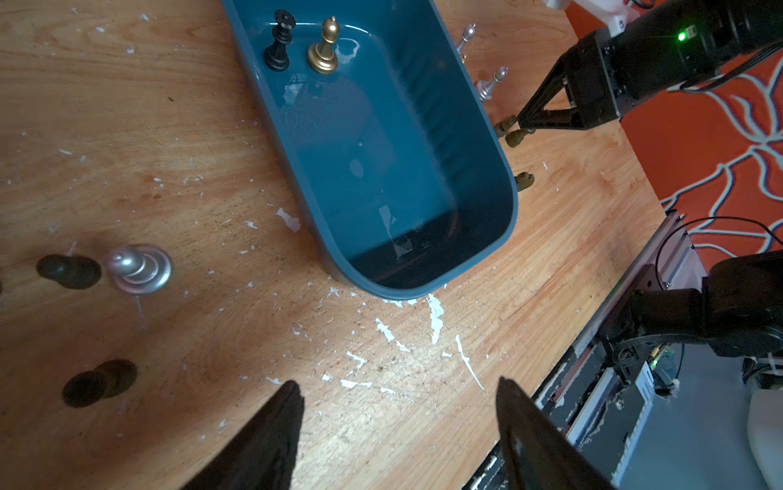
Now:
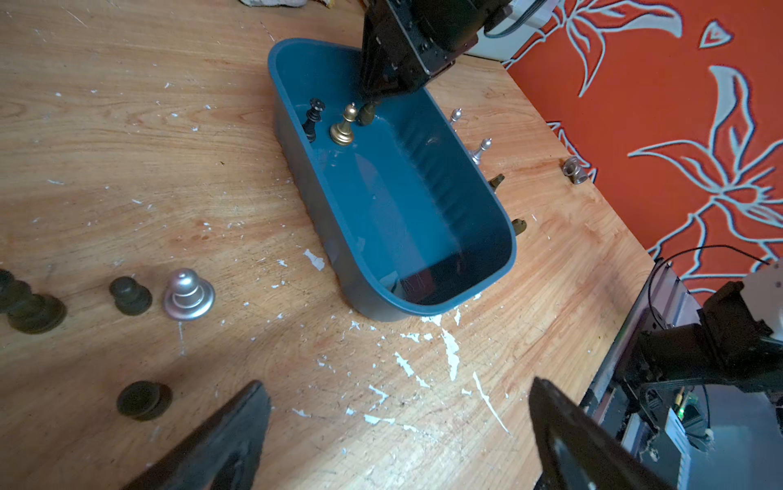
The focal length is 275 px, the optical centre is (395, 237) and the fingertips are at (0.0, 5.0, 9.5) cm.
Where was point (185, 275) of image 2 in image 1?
[124, 256]
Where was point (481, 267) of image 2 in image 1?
[476, 236]
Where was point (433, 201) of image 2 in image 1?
[430, 148]
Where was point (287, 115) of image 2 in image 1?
[239, 44]
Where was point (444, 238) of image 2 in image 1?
[439, 193]
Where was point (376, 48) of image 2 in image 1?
out of view
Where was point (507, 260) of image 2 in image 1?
[506, 229]
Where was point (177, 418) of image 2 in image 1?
[144, 392]
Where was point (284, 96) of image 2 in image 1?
[233, 17]
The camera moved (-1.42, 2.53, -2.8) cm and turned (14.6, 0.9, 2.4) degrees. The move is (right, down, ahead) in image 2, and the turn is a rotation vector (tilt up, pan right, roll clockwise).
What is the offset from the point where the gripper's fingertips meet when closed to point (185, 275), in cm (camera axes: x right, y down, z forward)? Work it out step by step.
In image 1: (124, 256)
Lens distortion: small
Corrected for the turn = (124, 256) rotated by (-14.6, -0.9, -2.4) degrees = (102, 343)
Shift in x = 102 - 185 = -83 px
Pixels from centre = 102 - 395 = -293 px
Depth = (focal length * move right - pixels from centre * move ahead) / shift = (275 * (-1.42) - (-293) * (-2.8)) / (-83) = (-390.5 - 820.4) / (-83) = -1210.9 / (-83) = 14.6 cm
Right of the camera ~ -11.3 cm
Down from the camera ~ 1.9 cm
Offset = (right, down, depth) - fingertips = (-11.3, 1.9, 14.6) - (0.0, 5.0, 9.5) = (-11.3, -3.1, 5.1) cm
Between the fingers? no
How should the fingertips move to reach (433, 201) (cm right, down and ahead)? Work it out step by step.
In image 1: (430, 148)
Lens distortion: small, but non-square pixels can throw off triangulation
Depth by eye ~ 31.1 cm
Right of the camera ~ 4.3 cm
Down from the camera ~ -3.8 cm
Offset = (right, down, depth) - fingertips = (4.3, -3.8, 31.1) - (0.0, 5.0, 9.5) = (4.3, -8.8, 21.6) cm
Between the fingers? no
